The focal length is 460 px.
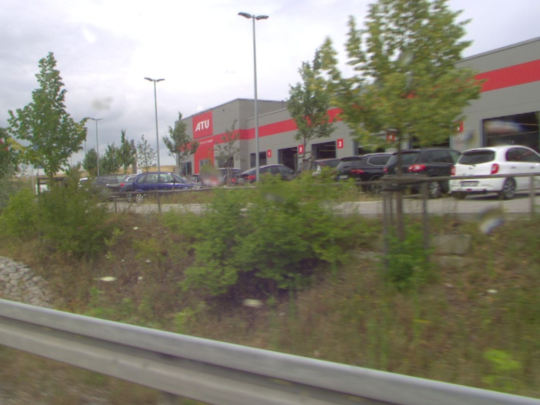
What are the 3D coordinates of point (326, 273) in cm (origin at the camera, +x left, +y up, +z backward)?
(-108, -135, -936)

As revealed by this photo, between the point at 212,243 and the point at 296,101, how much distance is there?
366 inches

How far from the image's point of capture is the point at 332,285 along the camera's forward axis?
8984 mm

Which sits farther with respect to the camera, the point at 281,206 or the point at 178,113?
the point at 178,113

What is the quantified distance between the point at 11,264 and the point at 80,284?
213cm

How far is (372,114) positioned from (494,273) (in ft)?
10.8

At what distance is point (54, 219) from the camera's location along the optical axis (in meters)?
11.9

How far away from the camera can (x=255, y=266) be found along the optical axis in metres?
8.88

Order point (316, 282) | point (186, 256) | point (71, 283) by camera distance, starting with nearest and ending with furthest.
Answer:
1. point (316, 282)
2. point (186, 256)
3. point (71, 283)

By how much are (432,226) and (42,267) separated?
9.49 m

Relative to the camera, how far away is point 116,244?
12773 millimetres

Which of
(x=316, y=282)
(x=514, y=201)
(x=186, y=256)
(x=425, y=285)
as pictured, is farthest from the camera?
(x=514, y=201)

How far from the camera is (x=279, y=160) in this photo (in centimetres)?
4404

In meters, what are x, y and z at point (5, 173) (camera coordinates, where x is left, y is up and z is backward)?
(11.90, 1.25, -19.64)

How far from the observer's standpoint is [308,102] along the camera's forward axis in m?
17.6

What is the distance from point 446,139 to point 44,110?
1050 centimetres

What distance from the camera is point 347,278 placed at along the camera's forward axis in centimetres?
888

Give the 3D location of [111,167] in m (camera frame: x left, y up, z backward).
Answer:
(15.87, 3.36, -44.86)

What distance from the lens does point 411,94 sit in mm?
8436

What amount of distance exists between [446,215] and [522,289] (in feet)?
7.39

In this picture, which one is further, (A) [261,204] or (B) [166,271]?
(B) [166,271]

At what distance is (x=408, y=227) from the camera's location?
8.54 m

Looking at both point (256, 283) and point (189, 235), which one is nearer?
point (256, 283)
